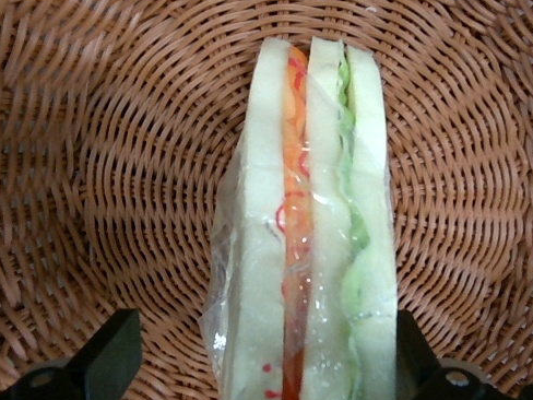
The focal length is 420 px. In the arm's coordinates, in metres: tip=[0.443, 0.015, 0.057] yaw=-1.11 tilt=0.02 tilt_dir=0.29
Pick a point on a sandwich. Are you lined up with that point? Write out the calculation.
Sandwich: pixel (314, 242)
Spot straight below the gripper: (267, 317)
Offset right in the picture: about 0.016 m
Offset up in the picture: about 0.040 m
Picture right, in the arm's axes = (cos(yaw), sin(yaw)) = (cos(-1.11), sin(-1.11)) = (0.445, -0.896)
Picture up, in the arm's axes = (-sin(yaw), cos(yaw)) = (0.896, 0.445)
Move = offset right * picture right + offset up * picture up = 0.016 * (0.445, -0.896) + 0.040 * (0.896, 0.445) = (0.043, 0.003) m
Target = tip + move = (0.443, 0.015) + (0.043, 0.003) = (0.486, 0.018) m
Distance to move = sqrt(0.043^2 + 0.003^2) = 0.043 m
Lined up (within 0.02 m)? 0.043 >= 0.02, so no
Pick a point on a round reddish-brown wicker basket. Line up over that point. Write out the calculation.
Round reddish-brown wicker basket: pixel (78, 132)
Spot straight below the gripper: (267, 317)
Offset right in the picture: about -0.090 m
Offset up in the picture: about 0.071 m
Picture right, in the arm's axes = (cos(yaw), sin(yaw)) = (cos(-1.11), sin(-1.11)) = (0.445, -0.896)
Picture up, in the arm's axes = (-sin(yaw), cos(yaw)) = (0.896, 0.445)
Move = offset right * picture right + offset up * picture up = -0.090 * (0.445, -0.896) + 0.071 * (0.896, 0.445) = (0.024, 0.112) m
Target = tip + move = (0.443, 0.015) + (0.024, 0.112) = (0.467, 0.127) m
Distance to move = sqrt(0.024^2 + 0.112^2) = 0.115 m
Lined up to begin with (within 0.02 m)? 0.115 >= 0.02, so no
